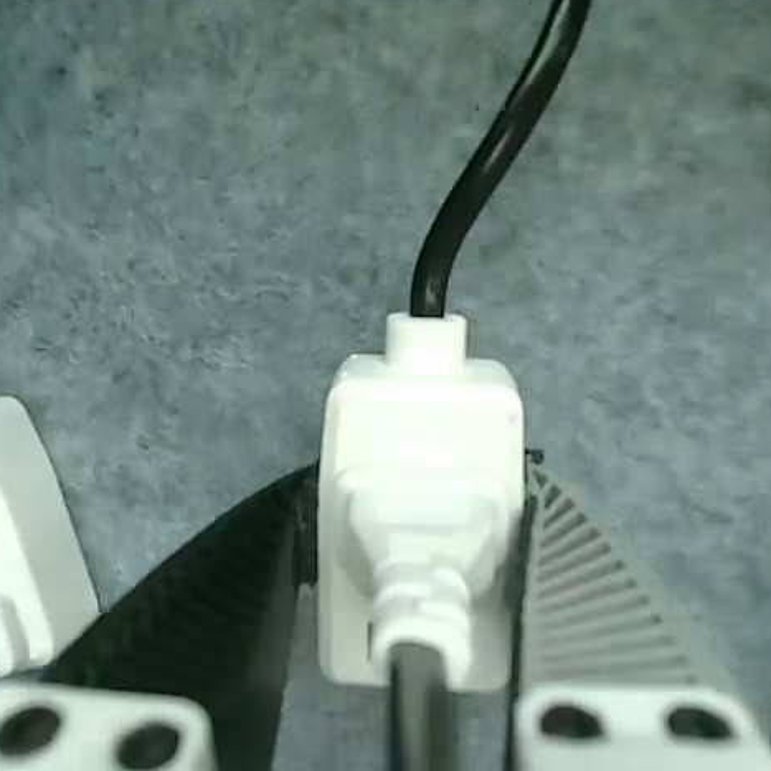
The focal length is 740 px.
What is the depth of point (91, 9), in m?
0.134
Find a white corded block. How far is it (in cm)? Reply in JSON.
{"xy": [423, 441], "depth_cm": 10.8}
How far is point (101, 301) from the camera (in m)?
0.143
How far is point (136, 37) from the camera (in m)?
0.134
